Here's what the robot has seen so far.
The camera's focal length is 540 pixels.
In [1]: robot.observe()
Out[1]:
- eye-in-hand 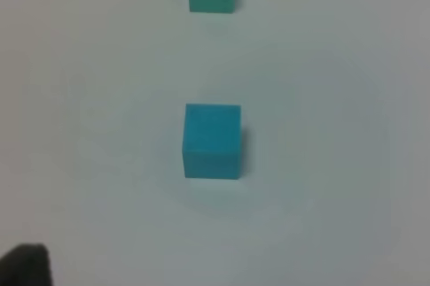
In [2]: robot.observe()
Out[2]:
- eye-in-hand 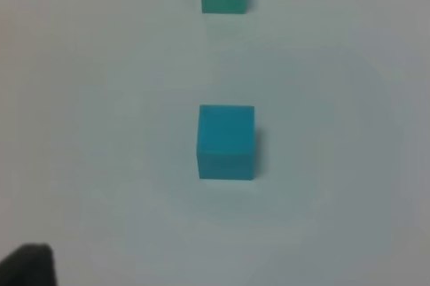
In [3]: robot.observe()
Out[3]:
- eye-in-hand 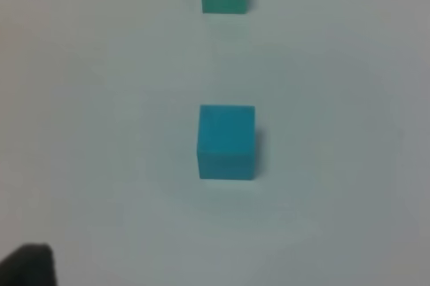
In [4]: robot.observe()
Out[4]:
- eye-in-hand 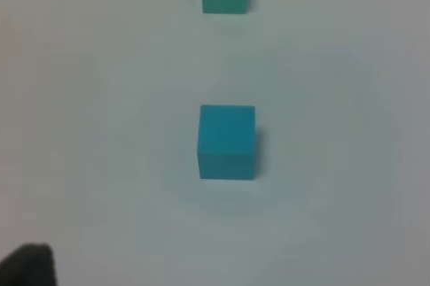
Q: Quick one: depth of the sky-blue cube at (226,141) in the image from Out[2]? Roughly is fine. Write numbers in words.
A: fifteen inches
